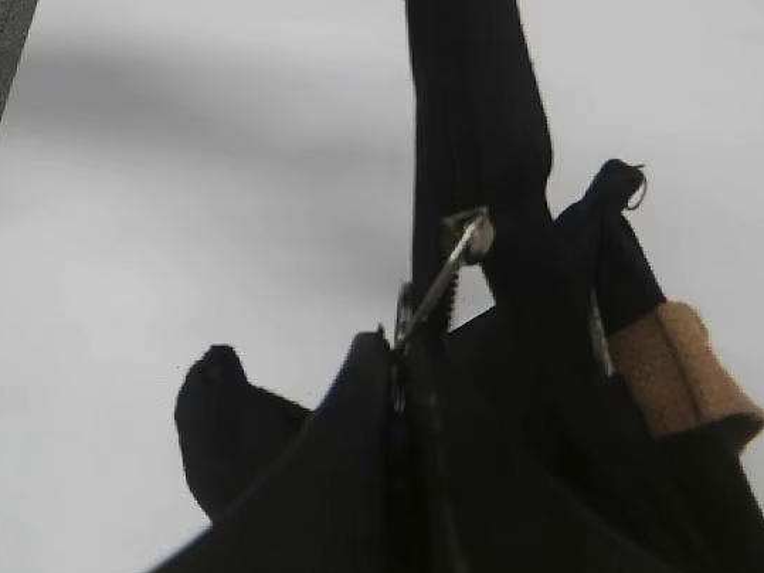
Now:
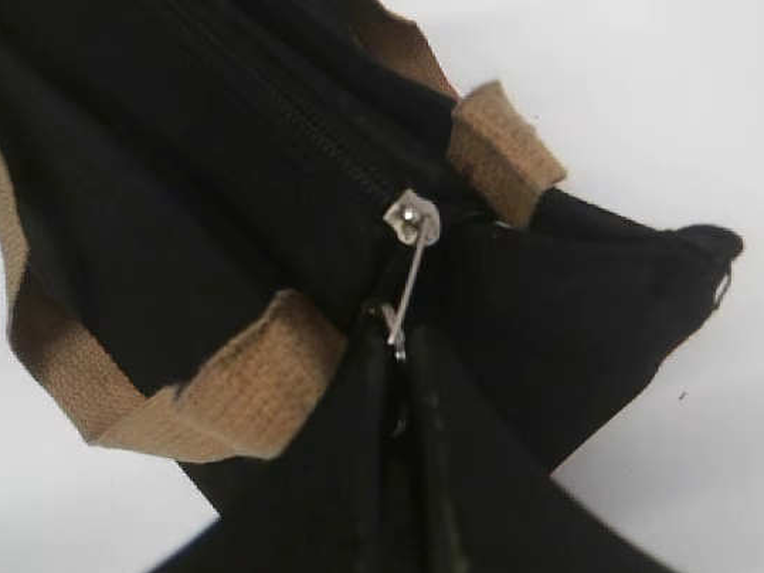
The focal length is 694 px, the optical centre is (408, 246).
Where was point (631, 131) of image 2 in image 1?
out of view
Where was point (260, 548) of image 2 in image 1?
on the gripper
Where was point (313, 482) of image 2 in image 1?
on the gripper
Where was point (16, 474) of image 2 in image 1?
out of view
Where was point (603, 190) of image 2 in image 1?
out of view
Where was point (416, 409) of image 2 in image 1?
on the gripper
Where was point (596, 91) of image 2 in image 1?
out of view
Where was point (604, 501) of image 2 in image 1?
out of view
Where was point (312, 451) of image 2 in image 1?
on the gripper
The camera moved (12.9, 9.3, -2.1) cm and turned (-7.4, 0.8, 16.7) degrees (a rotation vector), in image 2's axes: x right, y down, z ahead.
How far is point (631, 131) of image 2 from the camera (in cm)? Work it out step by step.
In image 1: out of view, so can't triangulate
Depth by eye ≈ 33.9 cm
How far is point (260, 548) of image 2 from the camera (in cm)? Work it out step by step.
In image 1: it moves with the camera, so can't triangulate
Depth by eye ≈ 6.4 cm
